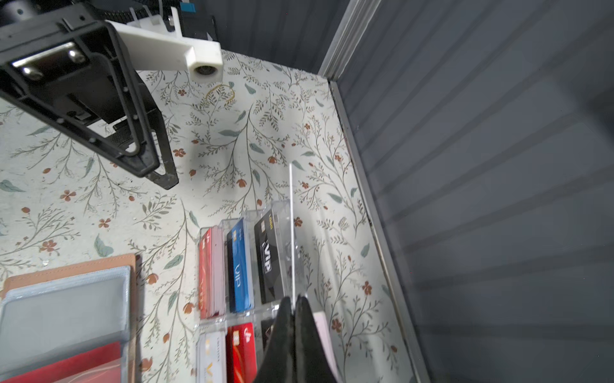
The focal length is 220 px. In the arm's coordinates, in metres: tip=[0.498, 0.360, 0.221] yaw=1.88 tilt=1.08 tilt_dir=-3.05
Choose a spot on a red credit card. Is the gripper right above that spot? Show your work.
Red credit card: pixel (240, 338)
Spot straight below the gripper: (234, 324)
Offset right in the image ≈ 0.007 m
Offset up in the image ≈ -0.012 m
Image right, in the arm's axes = (cos(yaw), sin(yaw)) = (cos(1.88), sin(1.88)) = (-0.304, 0.953)
Image up, in the arm's axes = (-sin(yaw), cos(yaw)) = (-0.953, -0.304)
Move = offset right * image right + offset up * image up = 0.007 * (-0.304, 0.953) + (-0.012) * (-0.953, -0.304) = (0.009, 0.010) m
New position = tip + move = (0.498, 0.360) + (0.009, 0.010) = (0.507, 0.370) m
Distance to move = sqrt(0.009^2 + 0.010^2) = 0.013 m
Lined up (within 0.02 m)? 0.013 < 0.02, so yes
